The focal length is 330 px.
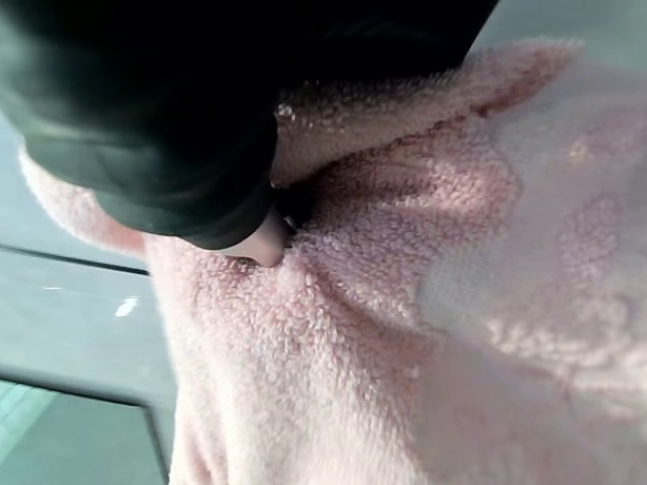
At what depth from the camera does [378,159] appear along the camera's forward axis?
3.73 inches

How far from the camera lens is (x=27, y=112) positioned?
58 millimetres

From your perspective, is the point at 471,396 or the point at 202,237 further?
the point at 471,396

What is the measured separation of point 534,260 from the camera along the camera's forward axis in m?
0.118

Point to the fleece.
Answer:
[413, 304]

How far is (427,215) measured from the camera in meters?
0.091

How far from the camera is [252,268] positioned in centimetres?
9.3

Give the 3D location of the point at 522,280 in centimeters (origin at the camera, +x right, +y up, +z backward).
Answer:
(6.8, -1.3, -11.6)

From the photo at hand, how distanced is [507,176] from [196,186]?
88 mm

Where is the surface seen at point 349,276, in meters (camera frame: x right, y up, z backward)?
(0.007, -0.009, -0.086)

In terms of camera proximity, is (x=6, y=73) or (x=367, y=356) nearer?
(x=6, y=73)

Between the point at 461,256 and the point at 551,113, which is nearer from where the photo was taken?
the point at 461,256

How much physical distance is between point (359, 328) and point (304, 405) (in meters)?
0.029

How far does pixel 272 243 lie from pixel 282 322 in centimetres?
2.1

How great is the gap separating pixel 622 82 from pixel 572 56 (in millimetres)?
22

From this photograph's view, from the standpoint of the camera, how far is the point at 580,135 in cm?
12.5

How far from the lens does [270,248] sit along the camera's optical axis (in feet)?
0.287

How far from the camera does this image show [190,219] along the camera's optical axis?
7.0 cm
